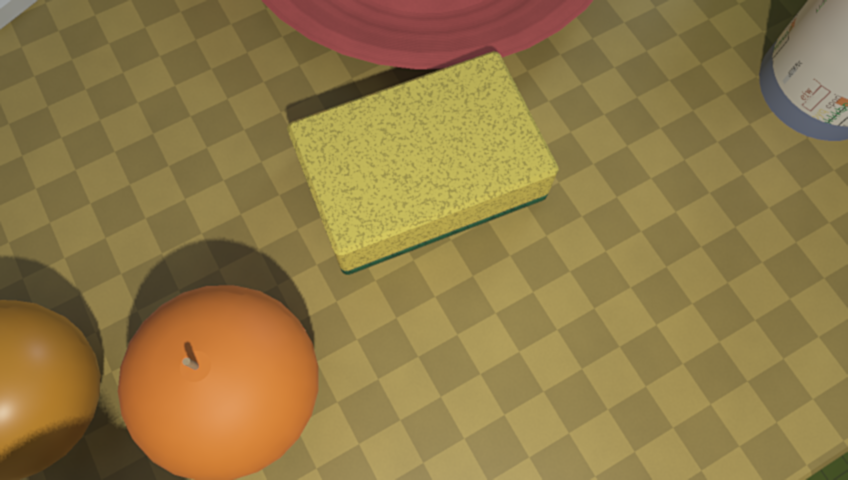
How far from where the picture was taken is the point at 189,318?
253 millimetres

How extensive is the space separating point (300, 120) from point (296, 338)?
0.105m

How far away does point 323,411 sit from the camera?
0.306 meters

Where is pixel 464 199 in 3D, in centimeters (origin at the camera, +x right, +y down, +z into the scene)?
(1.8, -1.8, 30.5)

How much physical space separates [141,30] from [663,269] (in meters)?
0.293

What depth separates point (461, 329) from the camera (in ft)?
1.045

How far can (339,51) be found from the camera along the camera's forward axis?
0.341 m

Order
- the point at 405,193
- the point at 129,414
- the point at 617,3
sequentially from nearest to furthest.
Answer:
the point at 129,414 < the point at 405,193 < the point at 617,3

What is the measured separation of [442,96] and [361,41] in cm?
5.8

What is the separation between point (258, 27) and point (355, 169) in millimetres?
118

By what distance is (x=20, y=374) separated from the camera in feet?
0.827

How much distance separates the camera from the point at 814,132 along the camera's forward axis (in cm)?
34.7

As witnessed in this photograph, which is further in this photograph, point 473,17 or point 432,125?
point 473,17

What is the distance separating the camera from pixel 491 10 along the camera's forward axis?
1.205 feet

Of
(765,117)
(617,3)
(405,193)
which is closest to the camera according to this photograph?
(405,193)

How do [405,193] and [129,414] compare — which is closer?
[129,414]

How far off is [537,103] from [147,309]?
21.3 centimetres

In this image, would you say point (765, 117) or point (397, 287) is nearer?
point (397, 287)

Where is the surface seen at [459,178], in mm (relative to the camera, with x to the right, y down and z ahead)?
(16, -27, 308)

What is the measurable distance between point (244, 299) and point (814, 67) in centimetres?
27.0

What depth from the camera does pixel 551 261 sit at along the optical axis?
1.081 ft

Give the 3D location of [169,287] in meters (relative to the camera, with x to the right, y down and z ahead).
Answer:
(-0.118, 0.022, 0.325)

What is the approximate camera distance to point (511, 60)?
366 millimetres
